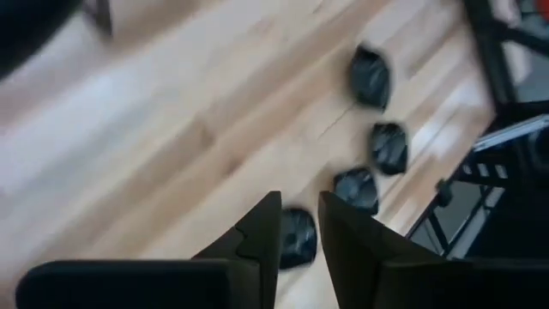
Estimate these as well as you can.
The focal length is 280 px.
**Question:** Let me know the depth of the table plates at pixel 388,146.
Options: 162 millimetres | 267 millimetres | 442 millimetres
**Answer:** 442 millimetres

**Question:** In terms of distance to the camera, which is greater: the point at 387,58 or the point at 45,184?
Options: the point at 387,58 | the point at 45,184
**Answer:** the point at 387,58

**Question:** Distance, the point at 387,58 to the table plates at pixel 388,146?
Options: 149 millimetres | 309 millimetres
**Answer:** 149 millimetres

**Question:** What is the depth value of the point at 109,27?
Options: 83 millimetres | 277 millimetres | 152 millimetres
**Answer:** 277 millimetres

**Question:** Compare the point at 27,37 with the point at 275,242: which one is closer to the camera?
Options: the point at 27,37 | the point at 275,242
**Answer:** the point at 275,242

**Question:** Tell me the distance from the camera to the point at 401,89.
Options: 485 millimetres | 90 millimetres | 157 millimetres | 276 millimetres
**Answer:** 485 millimetres

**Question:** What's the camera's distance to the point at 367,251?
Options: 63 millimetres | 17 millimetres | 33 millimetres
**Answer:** 63 millimetres

